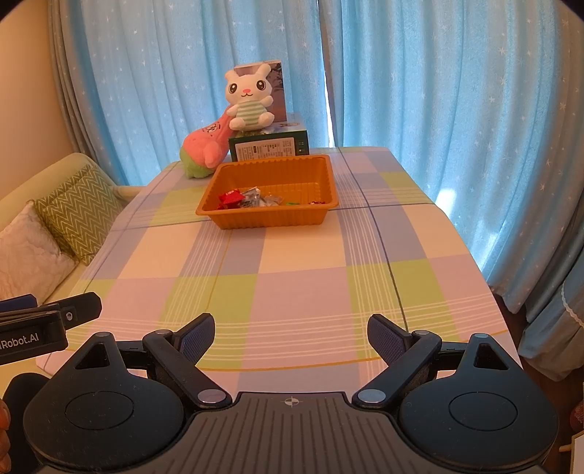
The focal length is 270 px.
(1) Given the spot at (303,214) and the spot at (375,28), return the one farther from the camera.
Solution: The spot at (375,28)
(2) Give me the depth of the spot at (70,149).
Solution: Approx. 126.6 cm
(3) Tell me which of the spot at (162,226) and the spot at (283,99) sits nearer to the lens.
Solution: The spot at (162,226)
(4) i need the depth for the spot at (348,164)
Solution: Approx. 76.1 cm
(5) Estimate the distance between the camera and the spot at (271,253).
Solution: Approx. 49.3 cm
